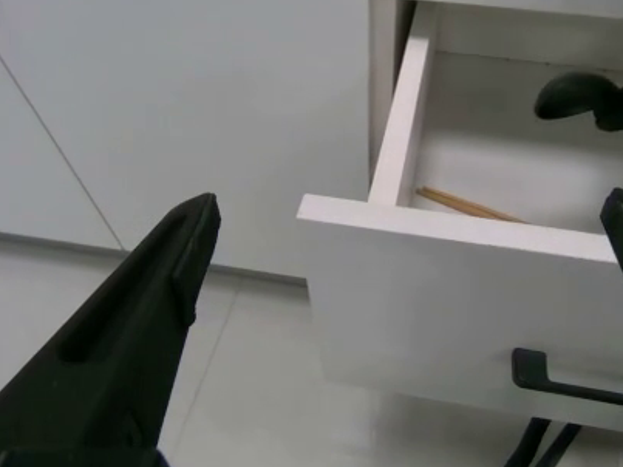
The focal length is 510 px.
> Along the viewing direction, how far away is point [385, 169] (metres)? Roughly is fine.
It's 0.32 metres away.
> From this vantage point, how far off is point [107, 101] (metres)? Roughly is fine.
I'd estimate 0.56 metres.
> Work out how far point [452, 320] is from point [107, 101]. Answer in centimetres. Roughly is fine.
I get 44 centimetres.
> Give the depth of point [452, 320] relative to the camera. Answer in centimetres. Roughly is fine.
Maybe 30 centimetres.
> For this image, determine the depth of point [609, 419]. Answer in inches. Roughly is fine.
Close to 14 inches.
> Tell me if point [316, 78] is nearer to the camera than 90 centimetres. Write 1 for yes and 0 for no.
1
